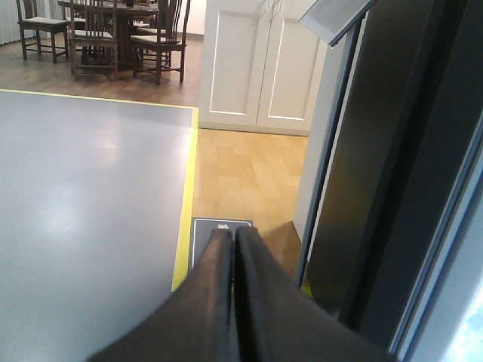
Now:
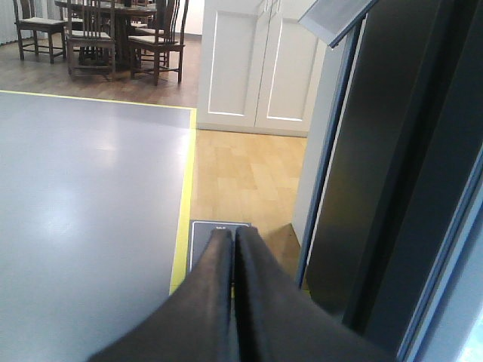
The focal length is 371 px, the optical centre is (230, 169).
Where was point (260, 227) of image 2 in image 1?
[261, 225]
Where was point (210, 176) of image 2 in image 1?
[212, 175]
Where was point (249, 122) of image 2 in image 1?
[251, 121]
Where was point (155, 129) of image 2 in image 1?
[157, 128]
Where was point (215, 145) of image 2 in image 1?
[217, 144]
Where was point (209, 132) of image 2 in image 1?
[211, 131]
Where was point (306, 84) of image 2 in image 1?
[308, 84]
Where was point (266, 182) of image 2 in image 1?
[268, 180]
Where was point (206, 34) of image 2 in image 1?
[208, 34]
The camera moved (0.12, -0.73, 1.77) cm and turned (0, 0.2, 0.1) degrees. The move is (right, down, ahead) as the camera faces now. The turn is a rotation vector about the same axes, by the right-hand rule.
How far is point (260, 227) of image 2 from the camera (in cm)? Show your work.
Match in image 1: (261, 225)
Lens distortion: small
Corrected for the turn = (261, 225) rotated by (0, -0.2, -0.1) degrees = (260, 225)
Shift in y = 225 - 227 = -2 px, too small to triangulate
Estimated depth ≈ 177.4 cm
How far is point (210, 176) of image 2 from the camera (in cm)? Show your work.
Match in image 1: (212, 175)
Lens distortion: small
Corrected for the turn = (212, 175) rotated by (0, -0.2, -0.1) degrees = (211, 175)
Shift in x = 211 - 210 = 1 px, too small to triangulate
Estimated depth ≈ 223.6 cm
